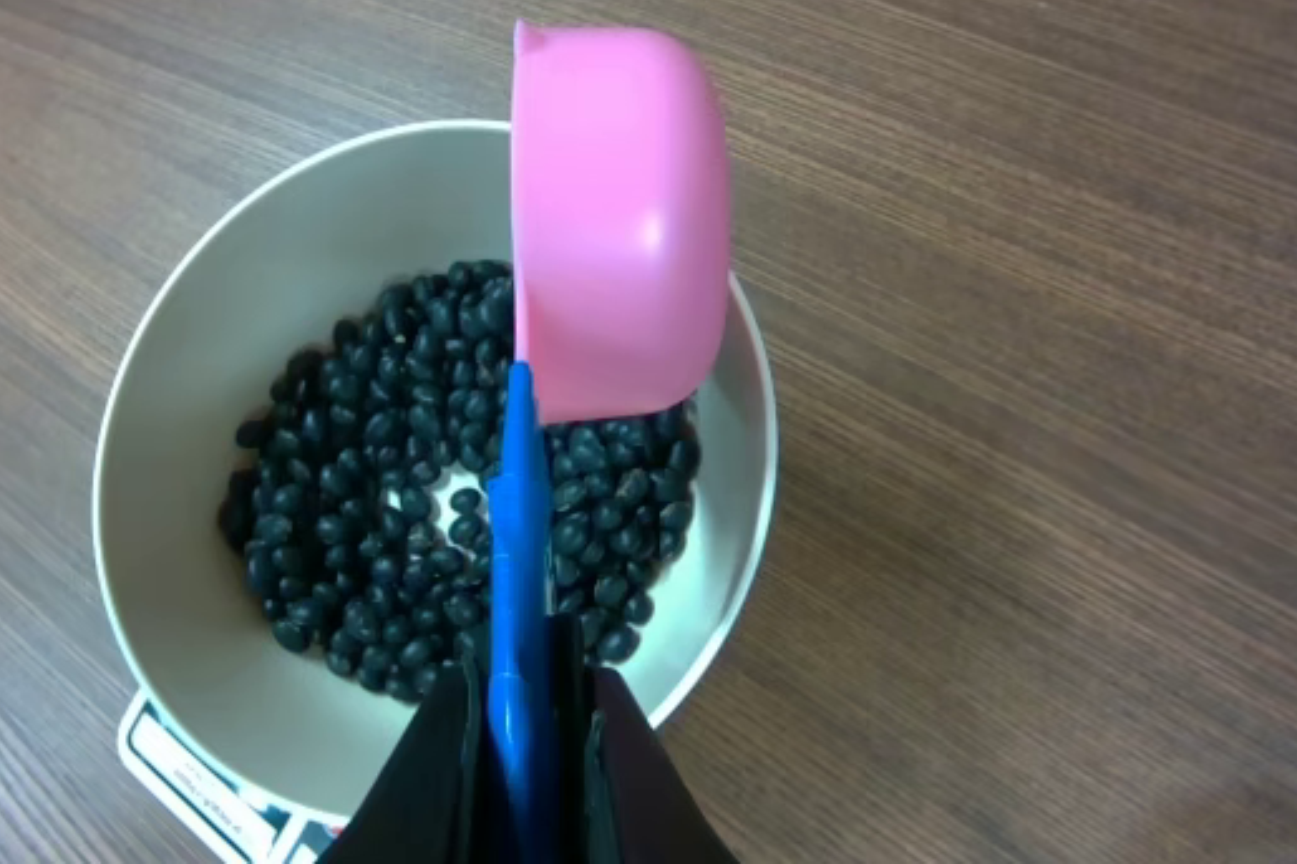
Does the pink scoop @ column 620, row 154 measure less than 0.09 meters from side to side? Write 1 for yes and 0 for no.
1
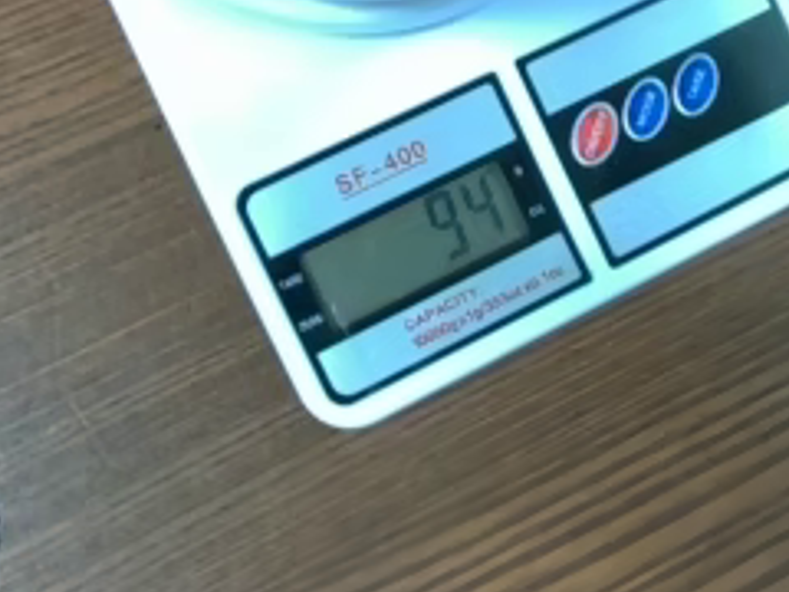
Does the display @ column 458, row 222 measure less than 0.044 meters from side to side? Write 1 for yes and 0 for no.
1
